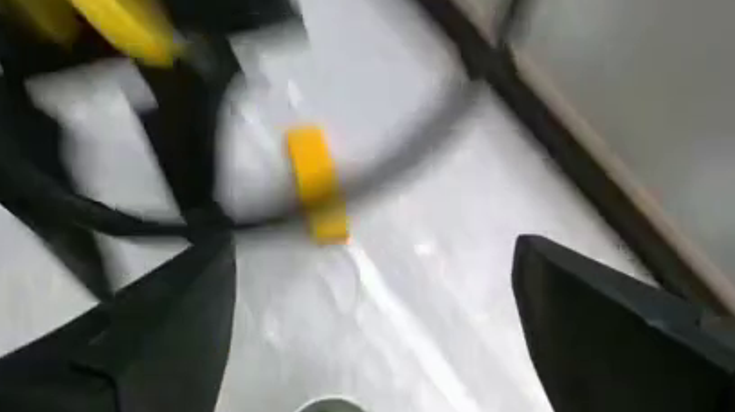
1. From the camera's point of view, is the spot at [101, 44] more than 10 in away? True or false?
false
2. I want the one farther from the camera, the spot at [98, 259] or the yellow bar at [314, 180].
the yellow bar at [314, 180]
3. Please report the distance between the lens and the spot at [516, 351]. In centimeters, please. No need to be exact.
approximately 37 cm
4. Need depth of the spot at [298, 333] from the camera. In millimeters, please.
approximately 362 mm
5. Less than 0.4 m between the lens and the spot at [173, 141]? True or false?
true
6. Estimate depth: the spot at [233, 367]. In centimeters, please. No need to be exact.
approximately 35 cm
